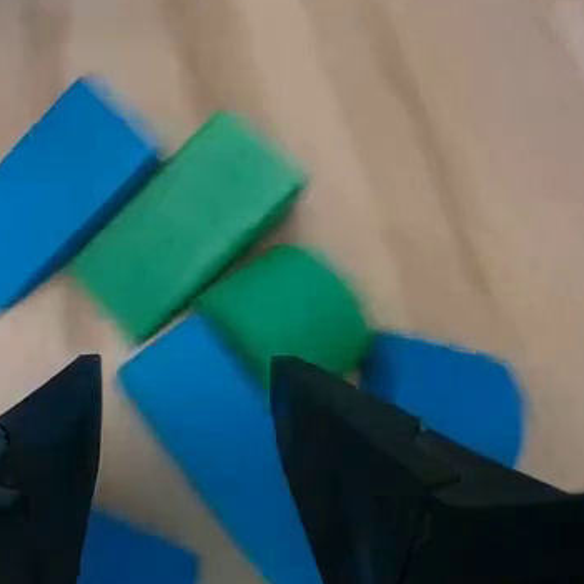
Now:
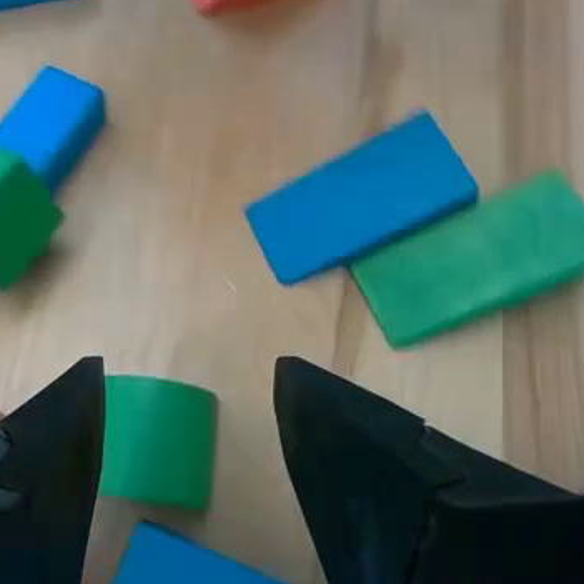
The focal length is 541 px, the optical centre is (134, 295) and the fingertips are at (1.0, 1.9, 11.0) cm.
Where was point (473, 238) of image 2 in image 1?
[175, 202]
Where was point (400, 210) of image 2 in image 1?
[90, 193]
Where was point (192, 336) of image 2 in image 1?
out of view
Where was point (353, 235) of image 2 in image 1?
[53, 233]
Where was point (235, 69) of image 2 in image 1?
out of view
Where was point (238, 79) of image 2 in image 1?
out of view
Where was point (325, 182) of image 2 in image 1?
[4, 184]
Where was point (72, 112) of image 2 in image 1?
out of view
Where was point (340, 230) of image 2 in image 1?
[38, 232]
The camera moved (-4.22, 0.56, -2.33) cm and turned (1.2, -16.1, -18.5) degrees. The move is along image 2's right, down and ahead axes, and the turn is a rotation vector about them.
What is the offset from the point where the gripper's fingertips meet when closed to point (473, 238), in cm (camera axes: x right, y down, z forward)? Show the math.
Match in image 1: (175, 202)
Lens distortion: small
Corrected for the turn = (175, 202) rotated by (-1.2, 16.1, 18.5) degrees = (361, 252)
Shift in x = 361 - 473 = -112 px
Pixels from centre = 361 - 134 = 227 px
Depth = (focal length * move right - pixels from centre * move ahead) / shift = (541 * (-4.22) - 227 * (-2.33)) / (-112) = (-2283.02 - (-528.91)) / (-112) = -1754.11 / (-112) = 15.7 cm
Right of the camera = (x - centre x) * depth / focal length = (473 - 134) * 15.7 / 541 = 9.8 cm
Down from the camera = (y - centre y) * depth / focal length = (238 - 295) * 15.7 / 541 = -1.7 cm
From the fingertips = (right, down, depth) - fingertips = (9.8, -1.7, 15.7) - (1.0, 1.9, 11.0) = (8.8, -3.6, 4.7) cm
Between the fingers? no
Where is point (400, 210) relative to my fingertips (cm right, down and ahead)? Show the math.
Match in image 1: (90, 193)
Lens distortion: small
Corrected for the turn = (90, 193) rotated by (-1.2, 16.1, 18.5) degrees = (275, 218)
Shift in x = 275 - 400 = -125 px
Pixels from centre = 275 - 134 = 141 px
Depth = (focal length * move right - pixels from centre * move ahead) / shift = (541 * (-4.22) - 141 * (-2.33)) / (-125) = (-2283.02 - (-328.53)) / (-125) = -1954.49 / (-125) = 15.6 cm
Right of the camera = (x - centre x) * depth / focal length = (400 - 134) * 15.6 / 541 = 7.7 cm
Down from the camera = (y - centre y) * depth / focal length = (210 - 295) * 15.6 / 541 = -2.5 cm
From the fingertips = (right, down, depth) - fingertips = (7.7, -2.5, 15.6) - (1.0, 1.9, 11.0) = (6.7, -4.4, 4.6) cm
Between the fingers? no
